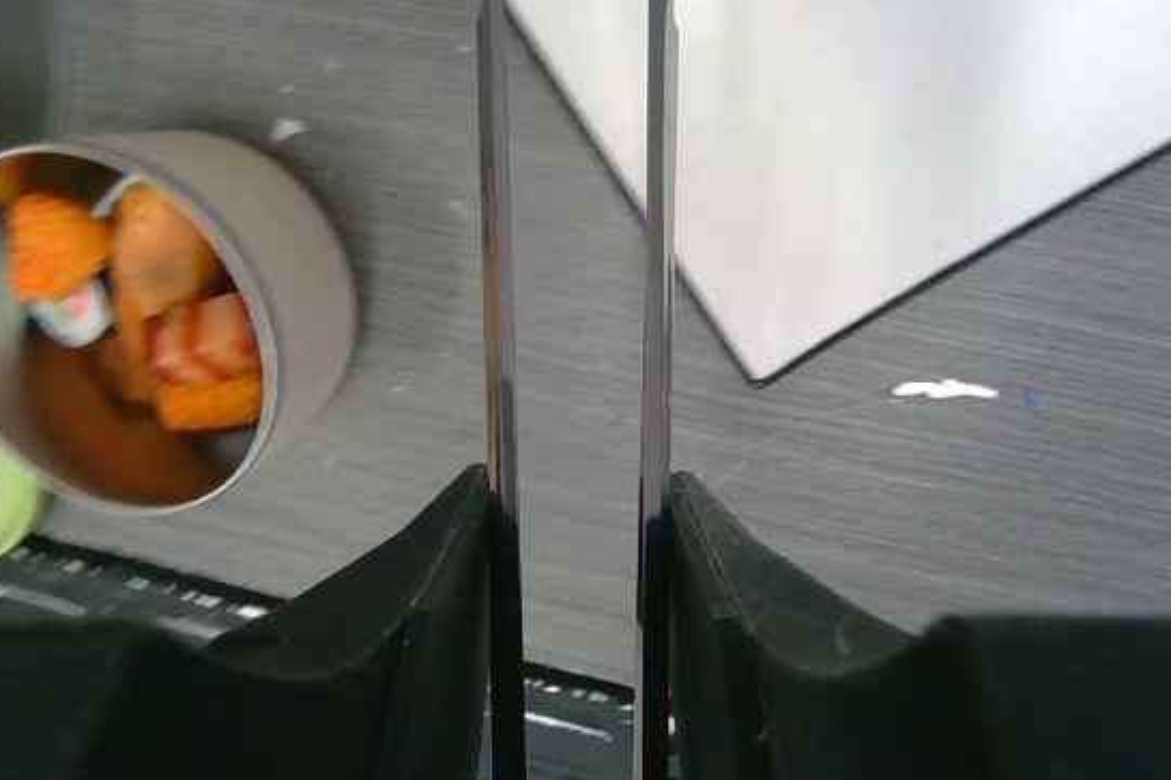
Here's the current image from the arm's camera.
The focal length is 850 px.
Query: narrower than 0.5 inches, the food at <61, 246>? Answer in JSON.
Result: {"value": false}
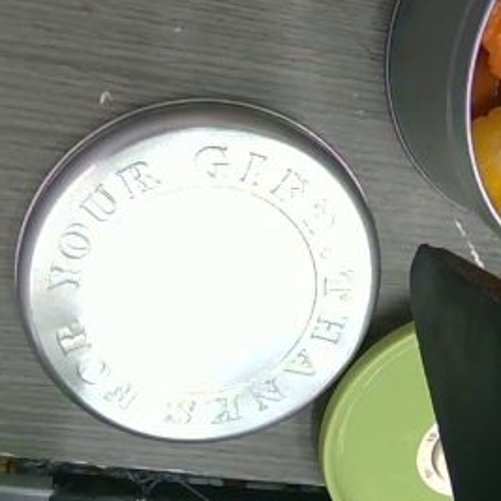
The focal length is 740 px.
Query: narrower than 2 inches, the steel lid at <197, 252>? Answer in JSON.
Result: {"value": false}
